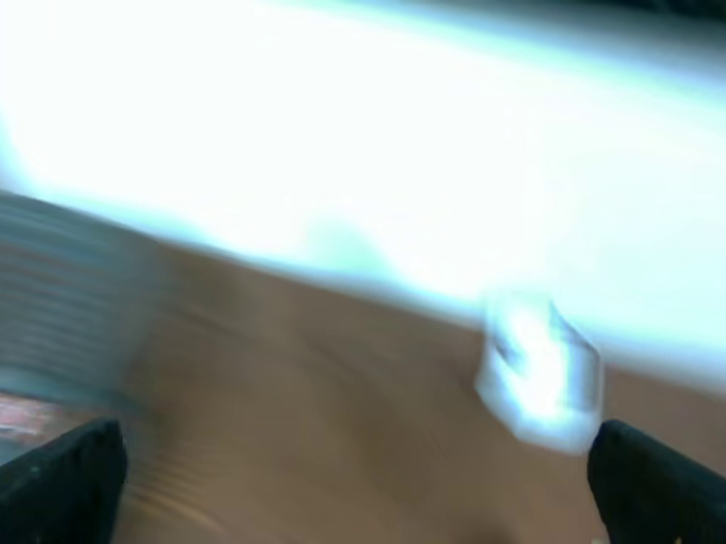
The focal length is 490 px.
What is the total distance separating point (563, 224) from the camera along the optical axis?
1.798 feet

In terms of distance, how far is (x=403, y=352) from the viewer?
66.5 cm

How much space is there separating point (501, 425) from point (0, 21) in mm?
769

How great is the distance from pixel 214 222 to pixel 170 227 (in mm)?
80

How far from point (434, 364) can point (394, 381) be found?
6.4 cm

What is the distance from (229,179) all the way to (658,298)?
0.545 metres

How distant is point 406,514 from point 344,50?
0.485m

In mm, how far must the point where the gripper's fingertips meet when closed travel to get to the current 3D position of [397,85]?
458

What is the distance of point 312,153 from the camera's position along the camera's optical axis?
1.878 ft

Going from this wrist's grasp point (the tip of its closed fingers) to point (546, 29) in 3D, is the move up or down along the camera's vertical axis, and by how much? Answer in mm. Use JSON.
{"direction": "up", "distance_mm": 254}

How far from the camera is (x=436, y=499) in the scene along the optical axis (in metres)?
0.538

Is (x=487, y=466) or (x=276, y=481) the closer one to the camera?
(x=276, y=481)

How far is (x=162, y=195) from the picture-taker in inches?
26.75

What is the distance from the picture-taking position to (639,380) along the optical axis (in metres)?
0.677

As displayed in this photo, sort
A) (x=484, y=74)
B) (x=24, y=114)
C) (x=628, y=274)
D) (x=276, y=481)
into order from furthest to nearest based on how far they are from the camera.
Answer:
1. (x=24, y=114)
2. (x=628, y=274)
3. (x=276, y=481)
4. (x=484, y=74)

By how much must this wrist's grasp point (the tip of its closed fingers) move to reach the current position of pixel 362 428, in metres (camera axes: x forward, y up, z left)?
(0.490, -0.153, -0.002)

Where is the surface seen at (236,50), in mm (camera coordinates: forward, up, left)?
(514, 234, 133)

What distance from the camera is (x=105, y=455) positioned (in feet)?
0.305

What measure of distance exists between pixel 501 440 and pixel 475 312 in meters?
0.172

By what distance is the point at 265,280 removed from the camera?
72.4 centimetres

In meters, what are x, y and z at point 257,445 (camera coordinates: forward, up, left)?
(0.556, -0.197, 0.120)

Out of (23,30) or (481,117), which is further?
(23,30)

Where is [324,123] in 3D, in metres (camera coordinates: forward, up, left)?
(0.543, 0.165, 0.043)

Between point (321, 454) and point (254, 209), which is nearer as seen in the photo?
point (321, 454)

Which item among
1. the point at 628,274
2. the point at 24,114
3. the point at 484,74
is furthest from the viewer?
the point at 24,114

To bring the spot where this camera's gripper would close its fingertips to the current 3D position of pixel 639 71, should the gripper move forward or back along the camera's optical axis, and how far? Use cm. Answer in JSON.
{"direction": "forward", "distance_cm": 34.4}

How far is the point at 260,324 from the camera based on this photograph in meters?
0.670
